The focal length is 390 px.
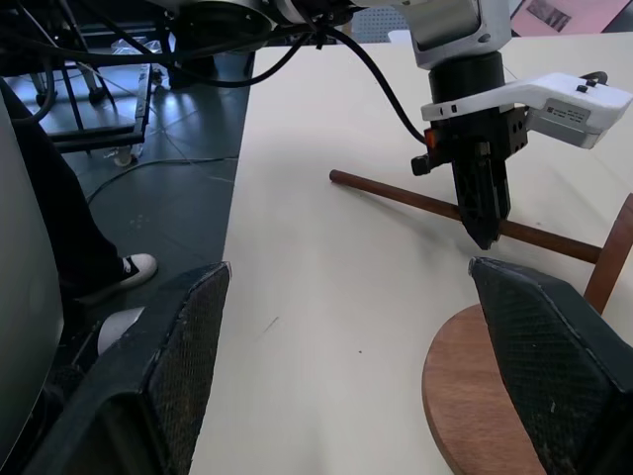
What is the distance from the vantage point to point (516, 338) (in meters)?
0.080

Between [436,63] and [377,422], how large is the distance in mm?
230

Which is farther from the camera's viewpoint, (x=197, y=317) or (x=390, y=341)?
(x=390, y=341)

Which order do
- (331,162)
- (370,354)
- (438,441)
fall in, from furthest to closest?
(331,162)
(370,354)
(438,441)

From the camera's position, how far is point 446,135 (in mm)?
268

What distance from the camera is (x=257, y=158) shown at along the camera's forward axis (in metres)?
0.413

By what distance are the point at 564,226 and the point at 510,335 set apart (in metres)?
0.304

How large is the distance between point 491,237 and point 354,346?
4.92 inches

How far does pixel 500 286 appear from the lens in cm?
8.8

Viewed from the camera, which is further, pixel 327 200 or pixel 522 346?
pixel 327 200

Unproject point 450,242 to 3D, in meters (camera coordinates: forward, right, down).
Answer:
(0.320, 0.114, 0.005)

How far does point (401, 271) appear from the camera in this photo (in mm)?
300

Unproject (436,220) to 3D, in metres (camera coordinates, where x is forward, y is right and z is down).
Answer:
(0.339, 0.109, -0.015)

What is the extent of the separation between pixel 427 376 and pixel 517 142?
6.46 inches

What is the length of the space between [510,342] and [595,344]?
0.022 meters

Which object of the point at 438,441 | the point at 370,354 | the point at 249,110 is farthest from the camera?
the point at 249,110

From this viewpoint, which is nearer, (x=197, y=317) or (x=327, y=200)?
(x=197, y=317)

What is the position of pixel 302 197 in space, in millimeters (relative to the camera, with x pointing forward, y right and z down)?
(366, -9, -37)

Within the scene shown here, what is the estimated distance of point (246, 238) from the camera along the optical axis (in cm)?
32.9

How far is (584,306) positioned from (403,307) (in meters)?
0.211

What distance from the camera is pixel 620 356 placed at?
6.0 centimetres

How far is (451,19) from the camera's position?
23.5 cm

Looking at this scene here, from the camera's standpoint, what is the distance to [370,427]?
0.220m
